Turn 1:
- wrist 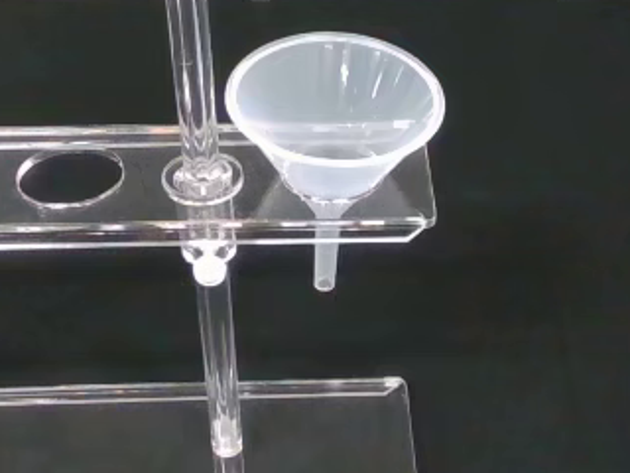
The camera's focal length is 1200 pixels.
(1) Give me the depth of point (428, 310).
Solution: 730mm.
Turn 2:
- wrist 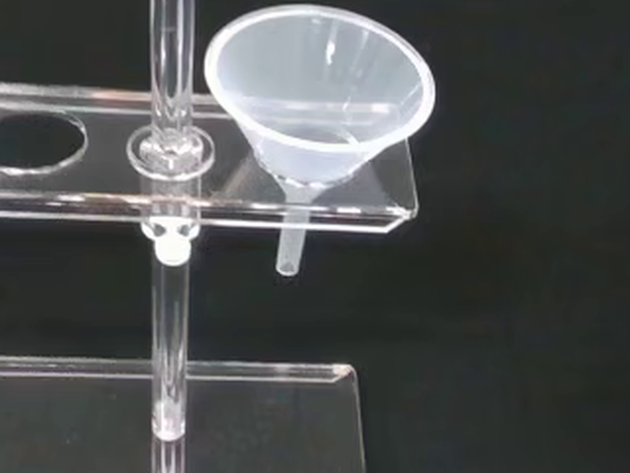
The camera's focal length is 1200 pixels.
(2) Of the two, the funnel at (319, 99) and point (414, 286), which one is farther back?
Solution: Point (414, 286).
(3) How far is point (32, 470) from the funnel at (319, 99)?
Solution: 240mm.
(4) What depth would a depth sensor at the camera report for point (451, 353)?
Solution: 679mm.
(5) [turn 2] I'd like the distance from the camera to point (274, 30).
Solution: 492mm.
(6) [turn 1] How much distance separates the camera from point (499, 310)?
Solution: 729mm.
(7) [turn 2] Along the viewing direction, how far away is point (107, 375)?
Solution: 643mm.
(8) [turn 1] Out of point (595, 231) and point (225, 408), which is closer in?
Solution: Point (225, 408).
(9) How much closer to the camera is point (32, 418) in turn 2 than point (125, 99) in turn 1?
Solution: 300mm.
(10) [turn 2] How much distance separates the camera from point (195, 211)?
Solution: 473mm.
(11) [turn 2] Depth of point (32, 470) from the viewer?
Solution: 593mm.
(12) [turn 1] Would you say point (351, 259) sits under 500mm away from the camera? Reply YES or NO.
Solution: NO.
